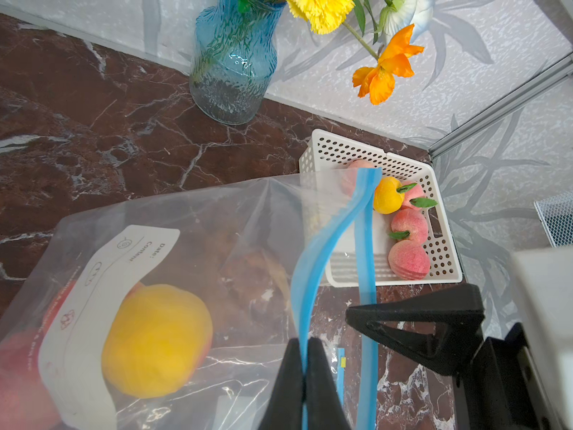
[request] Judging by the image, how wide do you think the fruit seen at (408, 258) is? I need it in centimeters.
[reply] 7.1 centimeters
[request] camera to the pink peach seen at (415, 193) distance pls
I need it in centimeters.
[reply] 54.9 centimeters
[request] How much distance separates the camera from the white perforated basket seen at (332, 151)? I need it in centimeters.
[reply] 48.3 centimeters
